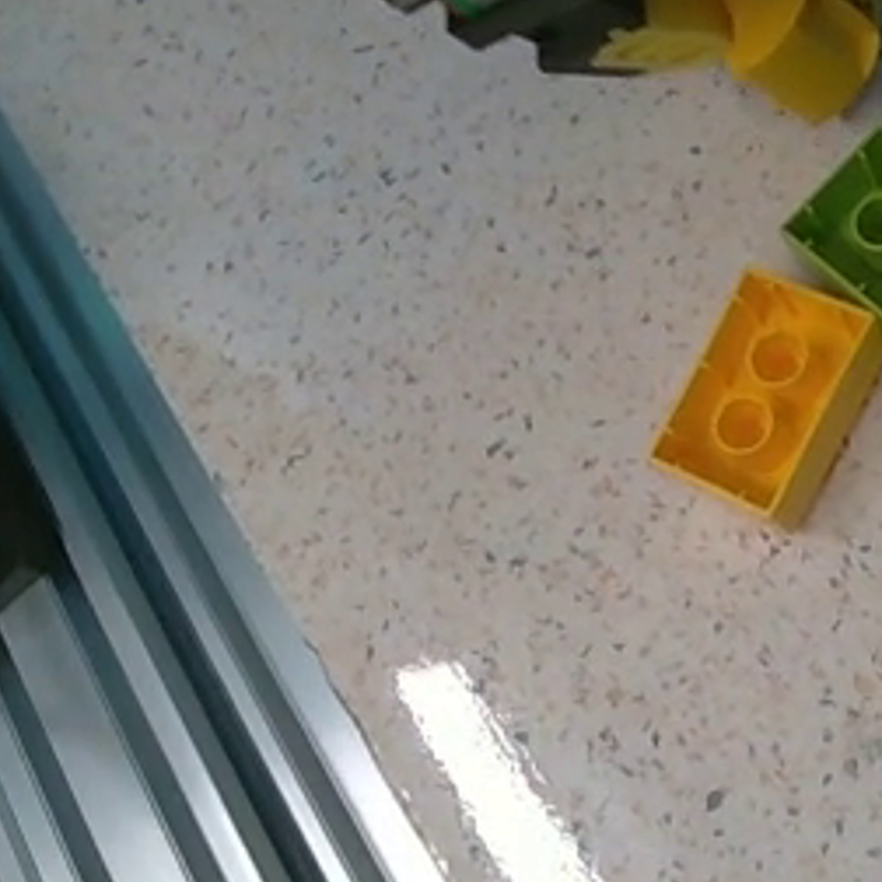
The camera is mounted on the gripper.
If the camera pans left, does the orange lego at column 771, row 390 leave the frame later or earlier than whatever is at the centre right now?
Earlier.
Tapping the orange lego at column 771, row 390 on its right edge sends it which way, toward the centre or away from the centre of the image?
Toward the centre.
